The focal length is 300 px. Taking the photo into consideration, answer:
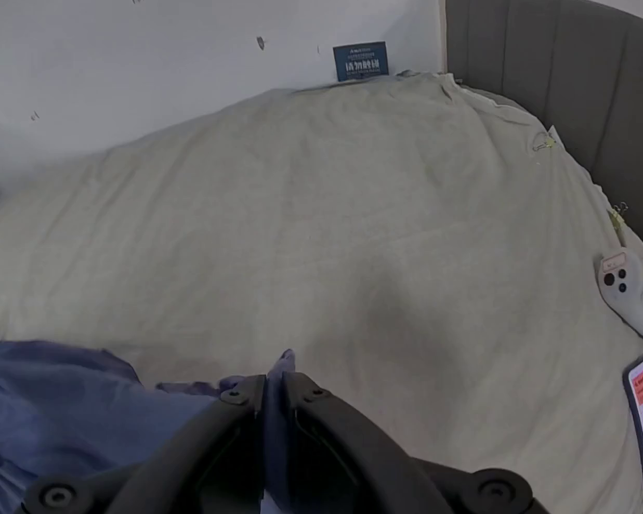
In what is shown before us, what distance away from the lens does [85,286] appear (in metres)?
0.370

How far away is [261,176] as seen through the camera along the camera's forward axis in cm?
48.6

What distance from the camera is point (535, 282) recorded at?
28.1 cm

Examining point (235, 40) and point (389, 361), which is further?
point (235, 40)

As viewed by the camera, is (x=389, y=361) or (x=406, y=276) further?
(x=406, y=276)

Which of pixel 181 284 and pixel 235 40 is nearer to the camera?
pixel 181 284

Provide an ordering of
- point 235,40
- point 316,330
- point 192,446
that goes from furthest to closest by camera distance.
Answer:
point 235,40 > point 316,330 > point 192,446

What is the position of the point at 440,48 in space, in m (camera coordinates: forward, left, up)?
(0.816, -0.441, 0.709)

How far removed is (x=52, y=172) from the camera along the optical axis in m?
0.836

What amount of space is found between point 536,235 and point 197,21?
1.020m

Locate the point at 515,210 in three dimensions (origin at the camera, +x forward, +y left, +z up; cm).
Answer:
(34.7, -26.5, 5.9)

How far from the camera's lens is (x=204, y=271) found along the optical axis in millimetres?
361

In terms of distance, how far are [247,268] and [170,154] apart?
490 mm

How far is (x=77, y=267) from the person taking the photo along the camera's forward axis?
15.80 inches

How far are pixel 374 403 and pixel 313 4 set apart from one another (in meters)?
1.009

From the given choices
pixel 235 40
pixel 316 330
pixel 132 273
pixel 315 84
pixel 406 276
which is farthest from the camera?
pixel 315 84

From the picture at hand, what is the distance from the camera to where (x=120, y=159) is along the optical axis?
717mm

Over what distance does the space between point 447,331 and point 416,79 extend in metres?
0.770

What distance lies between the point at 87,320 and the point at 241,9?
93.1cm

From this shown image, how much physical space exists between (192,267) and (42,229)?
1.809 ft

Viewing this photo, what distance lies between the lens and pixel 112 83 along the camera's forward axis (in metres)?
0.739

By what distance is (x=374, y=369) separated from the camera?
0.260m

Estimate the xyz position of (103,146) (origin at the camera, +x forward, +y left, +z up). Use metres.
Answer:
(0.898, 0.854, 0.444)
